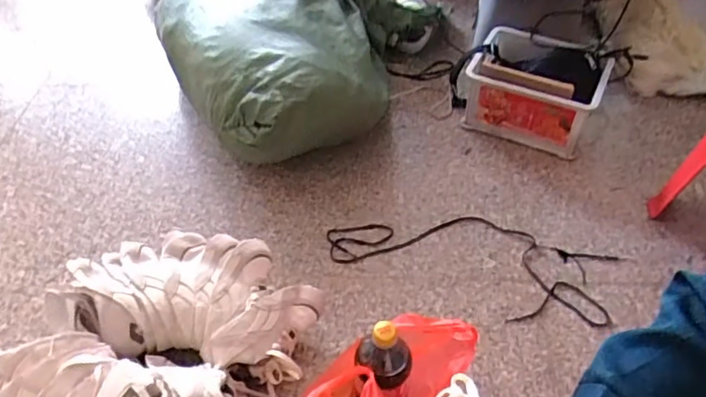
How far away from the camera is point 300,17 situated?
1.185m

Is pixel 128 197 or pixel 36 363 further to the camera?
pixel 128 197

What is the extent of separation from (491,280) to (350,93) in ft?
1.551

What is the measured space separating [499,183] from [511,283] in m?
0.261

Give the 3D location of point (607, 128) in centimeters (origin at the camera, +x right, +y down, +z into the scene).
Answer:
(63.7, -17.6, 139.4)

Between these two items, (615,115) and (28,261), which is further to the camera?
(615,115)

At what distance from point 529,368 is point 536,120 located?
57.3 centimetres

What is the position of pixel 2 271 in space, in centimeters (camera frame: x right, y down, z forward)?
(-66.9, 13.9, 106.2)

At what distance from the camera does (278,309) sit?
0.879 metres

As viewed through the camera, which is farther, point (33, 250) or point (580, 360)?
point (33, 250)

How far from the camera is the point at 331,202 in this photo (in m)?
1.179

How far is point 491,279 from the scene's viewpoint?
1.046 metres

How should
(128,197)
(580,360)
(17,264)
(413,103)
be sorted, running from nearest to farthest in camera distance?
(580,360) → (17,264) → (128,197) → (413,103)

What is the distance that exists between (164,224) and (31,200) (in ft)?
1.020

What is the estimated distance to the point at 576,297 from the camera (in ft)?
3.358

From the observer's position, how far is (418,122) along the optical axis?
137.5 cm

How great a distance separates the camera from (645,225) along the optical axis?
1146mm

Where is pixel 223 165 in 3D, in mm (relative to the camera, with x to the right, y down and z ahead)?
(-291, -74, 1250)

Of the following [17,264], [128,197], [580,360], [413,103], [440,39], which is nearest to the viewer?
[580,360]

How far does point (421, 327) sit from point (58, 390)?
0.491 meters

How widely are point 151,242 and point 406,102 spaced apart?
0.698m

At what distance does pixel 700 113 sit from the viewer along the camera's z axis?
1.386 m

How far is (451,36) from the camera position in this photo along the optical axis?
1.681 metres
